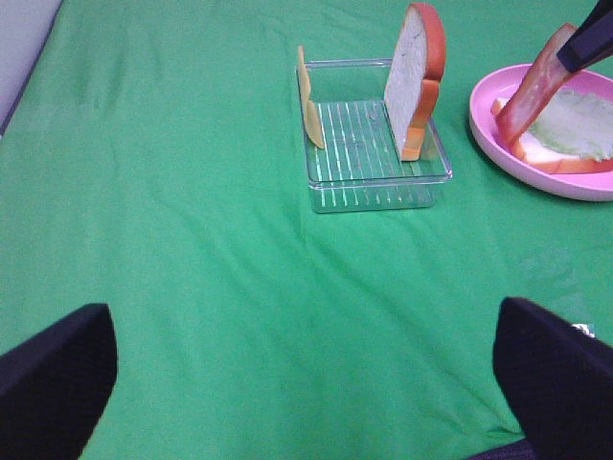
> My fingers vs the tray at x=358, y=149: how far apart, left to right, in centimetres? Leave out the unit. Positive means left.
-6.5
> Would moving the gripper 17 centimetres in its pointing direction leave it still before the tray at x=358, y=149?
yes
